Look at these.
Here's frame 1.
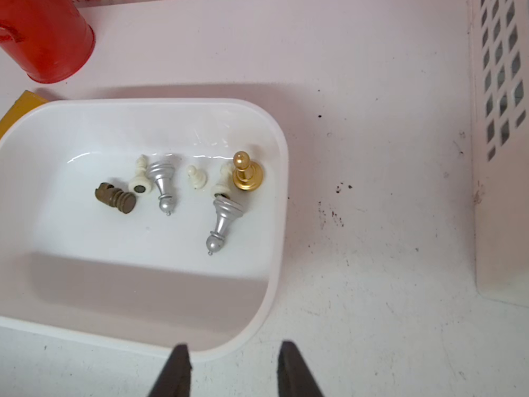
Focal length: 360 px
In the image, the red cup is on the left.
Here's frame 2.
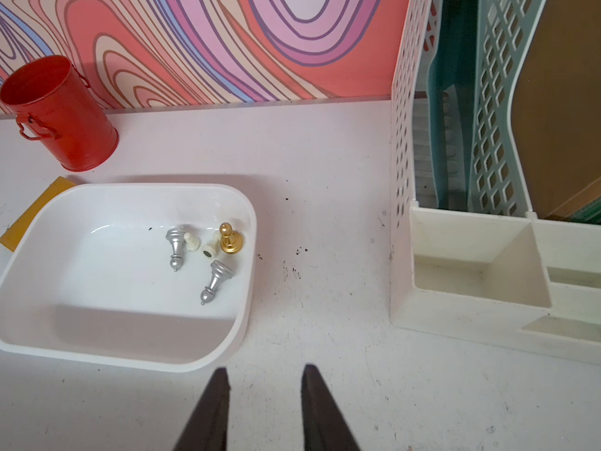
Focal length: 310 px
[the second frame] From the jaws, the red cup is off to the left as seen in the photo.
